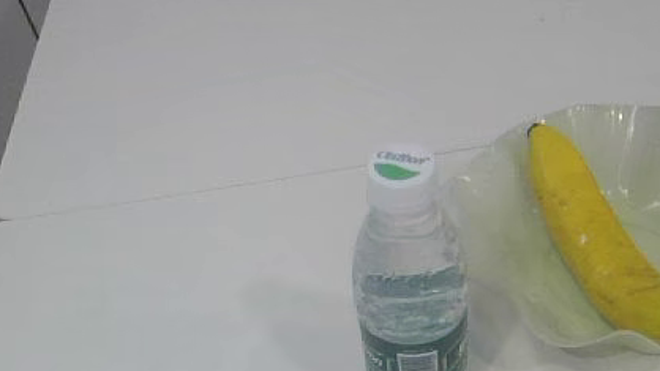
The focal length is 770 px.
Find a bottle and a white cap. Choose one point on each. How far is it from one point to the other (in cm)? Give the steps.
Bottle: at (408, 261), depth ~ 36.2 cm
White cap: at (401, 169), depth ~ 33.0 cm
Offset in the image plane ~ 3.8 cm
Depth offset = 36.2 - 33.0 = 3.2 cm
Distance = sqrt(offset in the image plane**2 + depth offset**2) = sqrt(3.8**2 + 3.2**2) = 5.0 cm
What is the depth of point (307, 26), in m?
0.748
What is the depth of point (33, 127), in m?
0.708
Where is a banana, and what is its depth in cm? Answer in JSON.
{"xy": [632, 296], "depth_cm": 43.6}
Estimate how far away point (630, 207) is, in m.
0.530
